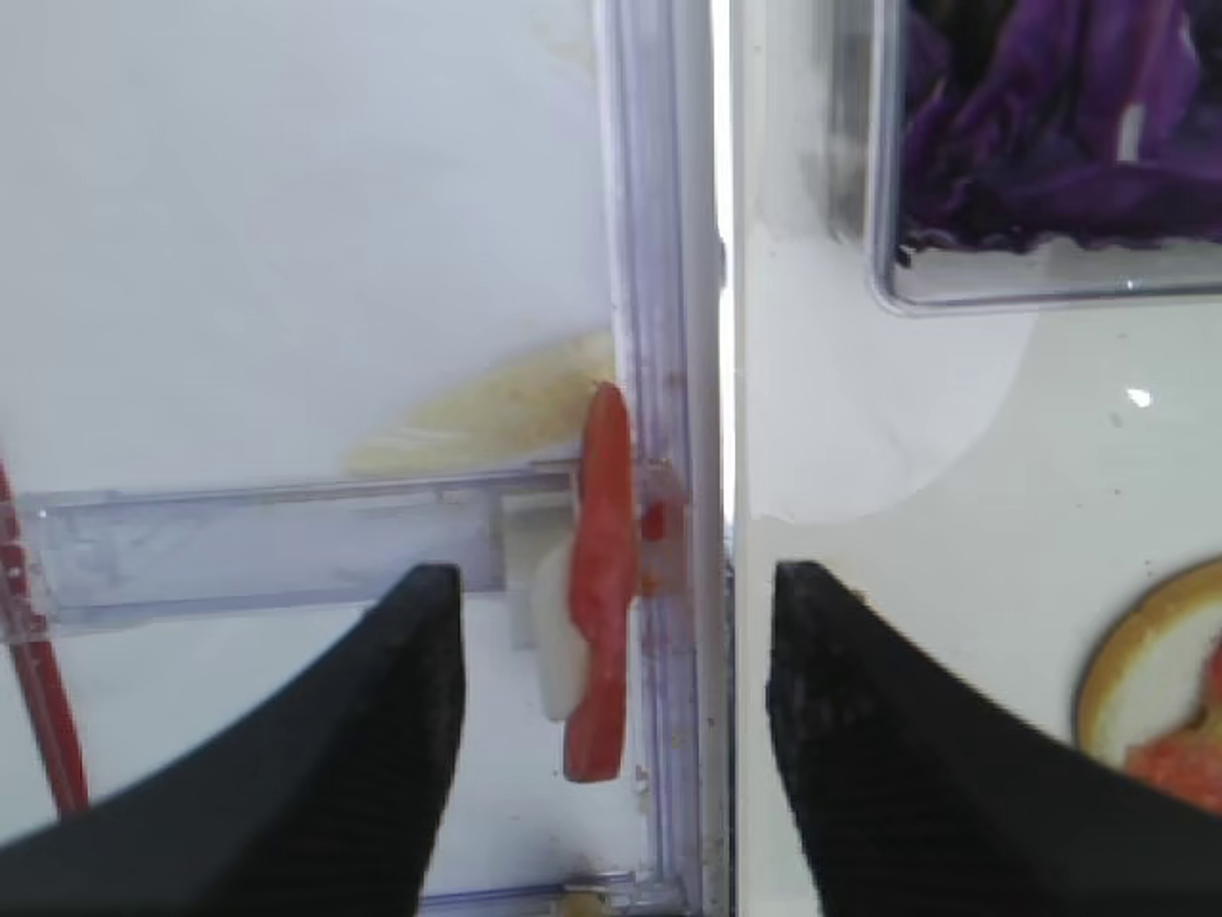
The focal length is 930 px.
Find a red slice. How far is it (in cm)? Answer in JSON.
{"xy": [604, 572], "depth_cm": 19.7}
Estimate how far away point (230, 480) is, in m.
0.24
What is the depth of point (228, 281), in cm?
22.4
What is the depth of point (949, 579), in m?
0.26
